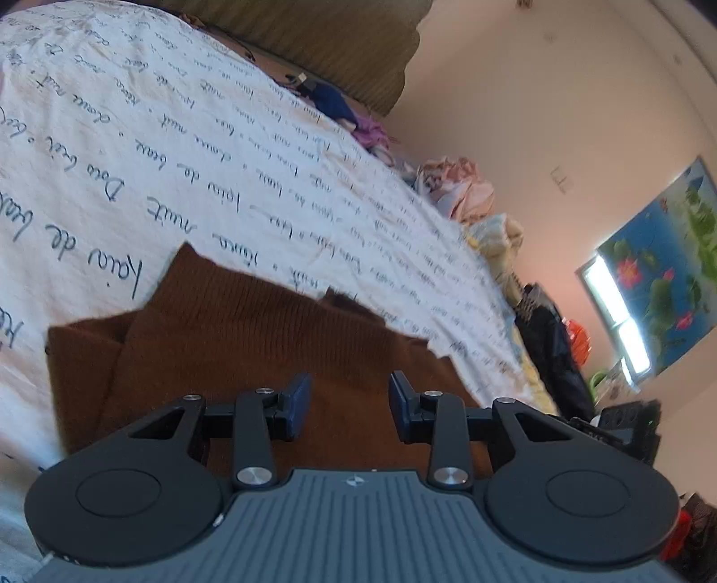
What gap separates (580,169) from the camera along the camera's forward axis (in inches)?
69.48

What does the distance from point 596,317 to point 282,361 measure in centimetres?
253.4

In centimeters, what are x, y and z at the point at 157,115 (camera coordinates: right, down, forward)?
(-19.7, -18.8, 25.7)

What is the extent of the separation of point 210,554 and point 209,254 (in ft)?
0.721

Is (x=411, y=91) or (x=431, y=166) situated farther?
(x=411, y=91)

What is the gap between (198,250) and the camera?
0.221 meters

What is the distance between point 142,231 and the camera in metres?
0.187

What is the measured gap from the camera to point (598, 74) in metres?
1.473

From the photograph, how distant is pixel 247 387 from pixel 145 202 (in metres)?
0.151

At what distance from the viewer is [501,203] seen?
2.070 meters

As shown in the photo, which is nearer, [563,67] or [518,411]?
[518,411]

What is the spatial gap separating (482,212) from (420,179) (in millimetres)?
263

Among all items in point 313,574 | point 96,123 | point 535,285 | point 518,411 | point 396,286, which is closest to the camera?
point 313,574

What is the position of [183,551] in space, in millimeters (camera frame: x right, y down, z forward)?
(-28, 41, 38)

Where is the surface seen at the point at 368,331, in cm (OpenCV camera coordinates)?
(1.3, 2.6, 27.7)

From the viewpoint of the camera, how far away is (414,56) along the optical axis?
1711 millimetres

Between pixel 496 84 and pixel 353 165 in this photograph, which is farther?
pixel 496 84

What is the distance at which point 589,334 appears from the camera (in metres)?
2.025

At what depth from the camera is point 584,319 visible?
2.018 meters

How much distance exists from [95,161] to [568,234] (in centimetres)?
244.7

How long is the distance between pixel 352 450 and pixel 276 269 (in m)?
0.159

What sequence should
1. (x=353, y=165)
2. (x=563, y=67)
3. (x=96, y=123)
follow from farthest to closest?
(x=563, y=67) > (x=353, y=165) > (x=96, y=123)

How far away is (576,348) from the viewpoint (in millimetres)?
1355
